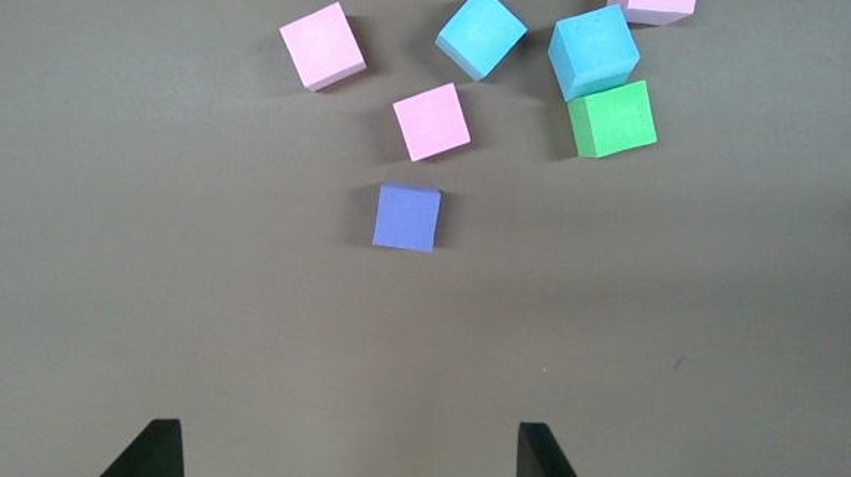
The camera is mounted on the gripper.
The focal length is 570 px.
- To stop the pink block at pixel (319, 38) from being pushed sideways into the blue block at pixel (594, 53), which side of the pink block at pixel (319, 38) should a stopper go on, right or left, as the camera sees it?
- right
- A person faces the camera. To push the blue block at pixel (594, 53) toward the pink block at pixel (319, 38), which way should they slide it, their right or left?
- right
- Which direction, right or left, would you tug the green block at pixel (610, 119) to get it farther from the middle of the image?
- right
